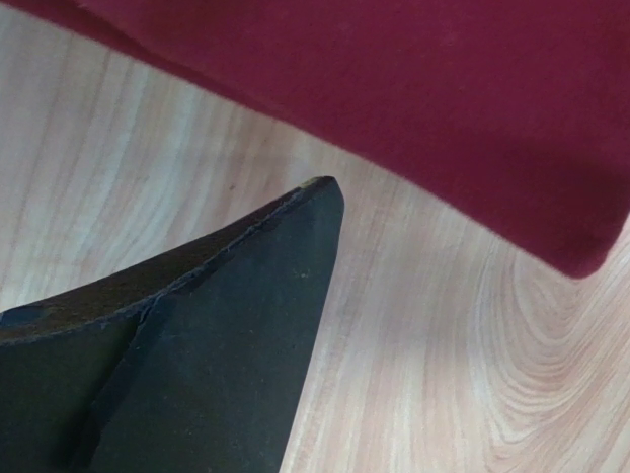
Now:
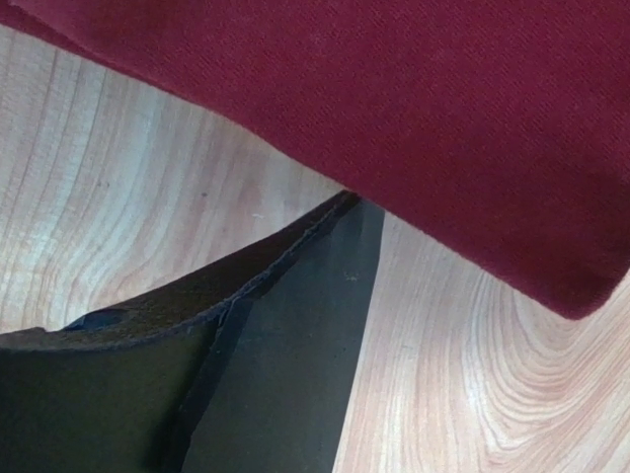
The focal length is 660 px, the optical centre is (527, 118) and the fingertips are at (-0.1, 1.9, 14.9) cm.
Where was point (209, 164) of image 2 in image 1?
[236, 159]
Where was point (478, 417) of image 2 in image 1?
[483, 409]
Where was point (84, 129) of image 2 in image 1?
[127, 126]
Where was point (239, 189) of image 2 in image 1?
[264, 183]
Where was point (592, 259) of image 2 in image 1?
[586, 220]
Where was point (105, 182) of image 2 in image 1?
[143, 177]
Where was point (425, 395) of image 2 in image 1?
[433, 386]
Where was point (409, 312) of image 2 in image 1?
[417, 301]
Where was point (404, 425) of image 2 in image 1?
[413, 418]
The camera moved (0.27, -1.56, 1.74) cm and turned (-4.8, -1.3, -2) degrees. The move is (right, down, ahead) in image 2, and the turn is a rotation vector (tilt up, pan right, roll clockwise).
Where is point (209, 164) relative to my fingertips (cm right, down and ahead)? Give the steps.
Match in image 1: (236, 159)
Lens distortion: small
With the camera's turn undone = (236, 159) rotated by (4.8, 1.3, 2) degrees = (254, 94)
Parallax in y = 94 - 164 = -70 px
Pixels from centre = 94 - 118 = -24 px
Depth = (focal length × move down - pixels from centre × move ahead) / parallax = (660 × (-1.56) - (-24) × 1.74) / (-70) = (-1029.6 - (-41.76)) / (-70) = -987.84 / (-70) = 14.1 cm
Right of the camera = (x - centre x) × depth / focal length = (209 - 527) × 14.1 / 660 = -6.8 cm
Down from the camera = (y - centre y) × depth / focal length = (164 - 118) × 14.1 / 660 = 1.0 cm
From the fingertips = (right, down, depth) - fingertips = (-6.8, 1.0, 14.1) - (-0.1, 1.9, 14.9) = (-6.7, -0.9, -0.8) cm
Is that point where the fingertips would close? no
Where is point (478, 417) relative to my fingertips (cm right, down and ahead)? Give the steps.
Match in image 1: (483, 409)
Lens distortion: small
With the camera's turn undone = (483, 409) rotated by (4.8, 1.3, 2) degrees = (490, 343)
Parallax in y = 343 - 417 = -74 px
Pixels from centre = 343 - 118 = 225 px
Depth = (focal length × move down - pixels from centre × move ahead) / parallax = (660 × (-1.56) - 225 × 1.74) / (-74) = (-1029.6 - 391.5) / (-74) = -1421.1 / (-74) = 19.2 cm
Right of the camera = (x - centre x) × depth / focal length = (478 - 527) × 19.2 / 660 = -1.4 cm
Down from the camera = (y - centre y) × depth / focal length = (417 - 118) × 19.2 / 660 = 8.7 cm
From the fingertips = (right, down, depth) - fingertips = (-1.4, 8.7, 19.2) - (-0.1, 1.9, 14.9) = (-1.3, 6.8, 4.3) cm
Is that point where the fingertips would close? no
